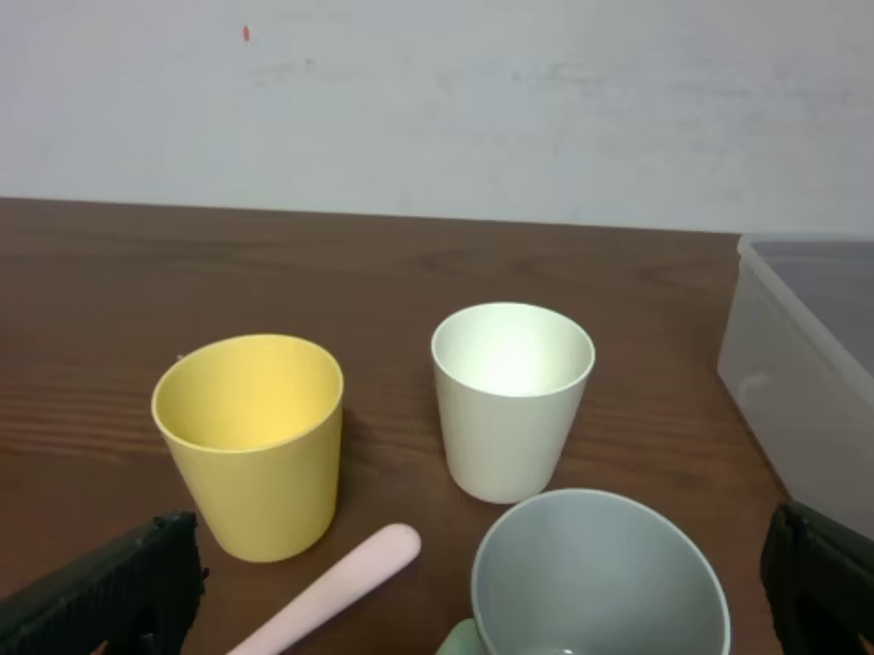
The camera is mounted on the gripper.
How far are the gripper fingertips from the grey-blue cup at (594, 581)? 14.6 cm
